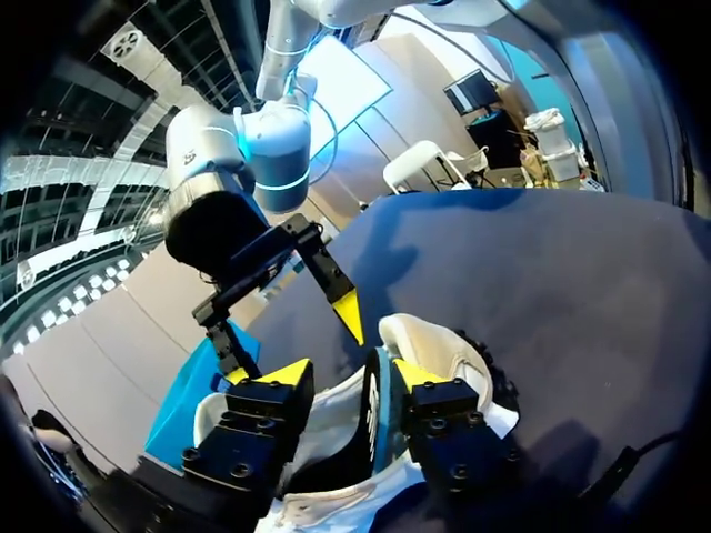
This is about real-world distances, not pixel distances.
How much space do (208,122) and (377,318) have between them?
35.7 centimetres

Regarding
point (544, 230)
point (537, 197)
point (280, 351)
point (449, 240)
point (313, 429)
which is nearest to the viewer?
point (313, 429)

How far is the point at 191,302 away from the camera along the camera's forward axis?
212.0 cm

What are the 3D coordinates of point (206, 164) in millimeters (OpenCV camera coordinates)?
(-139, -101, 173)

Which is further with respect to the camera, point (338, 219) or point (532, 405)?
point (338, 219)

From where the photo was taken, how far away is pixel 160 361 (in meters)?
1.519

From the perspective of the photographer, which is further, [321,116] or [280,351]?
[321,116]

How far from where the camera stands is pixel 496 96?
140.3cm

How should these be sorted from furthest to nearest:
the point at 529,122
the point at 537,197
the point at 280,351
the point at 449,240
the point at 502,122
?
the point at 502,122, the point at 529,122, the point at 280,351, the point at 449,240, the point at 537,197

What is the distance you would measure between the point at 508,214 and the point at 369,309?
268mm

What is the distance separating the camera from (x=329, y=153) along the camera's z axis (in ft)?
5.978

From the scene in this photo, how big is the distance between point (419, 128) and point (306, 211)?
1.374 meters

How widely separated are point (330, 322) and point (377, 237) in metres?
0.272

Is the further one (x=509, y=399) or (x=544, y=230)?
(x=544, y=230)

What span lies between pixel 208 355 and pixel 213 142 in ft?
1.373

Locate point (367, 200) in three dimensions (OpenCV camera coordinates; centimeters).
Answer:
(12.8, -65.8, 208.4)

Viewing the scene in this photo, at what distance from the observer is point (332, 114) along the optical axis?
144.7cm

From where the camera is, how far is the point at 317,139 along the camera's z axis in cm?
160.7

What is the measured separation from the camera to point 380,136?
1.869 m

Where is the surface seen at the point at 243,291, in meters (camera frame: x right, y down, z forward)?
(-0.093, 0.016, 0.184)

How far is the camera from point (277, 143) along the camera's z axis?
257 mm

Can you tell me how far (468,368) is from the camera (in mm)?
106

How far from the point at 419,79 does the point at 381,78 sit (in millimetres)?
926
